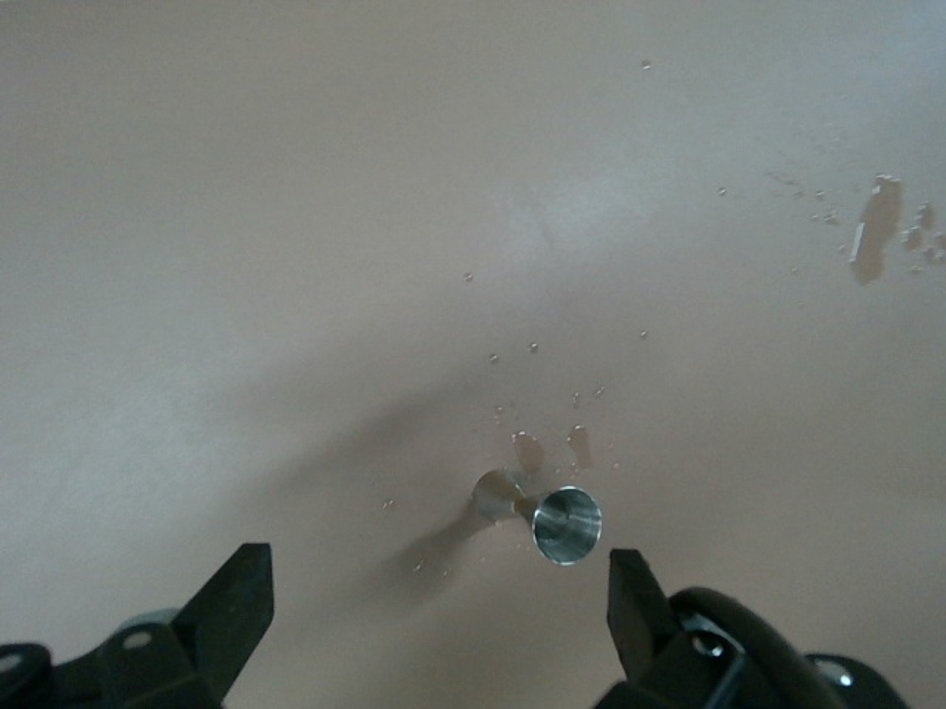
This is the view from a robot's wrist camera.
the shiny metal cup seen at column 563, row 516 sideways correction: right 0.066 metres
approach-axis distance from the gripper tips to the shiny metal cup seen at column 563, row 516: 0.202 metres
